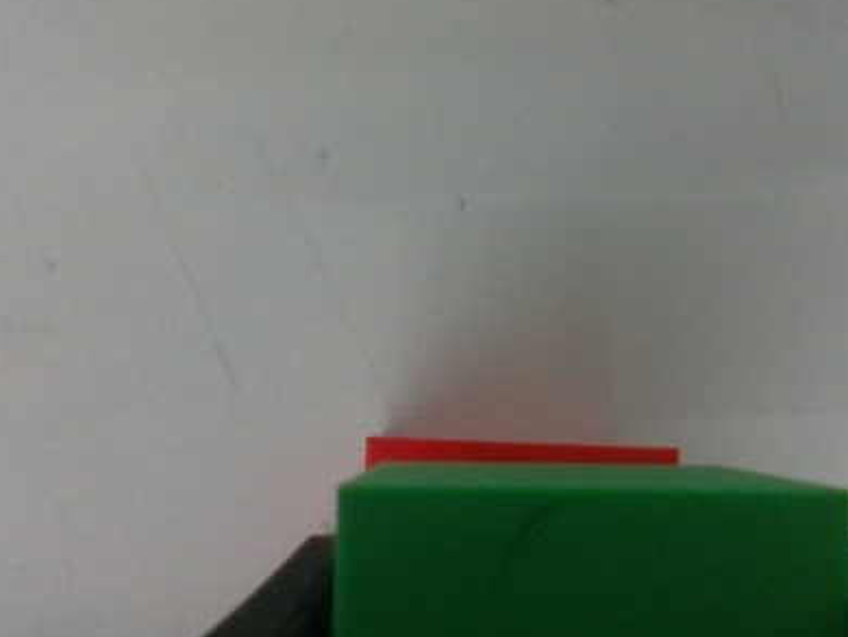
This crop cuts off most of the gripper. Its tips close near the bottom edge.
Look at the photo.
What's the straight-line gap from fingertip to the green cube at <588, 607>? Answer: 2 cm away.
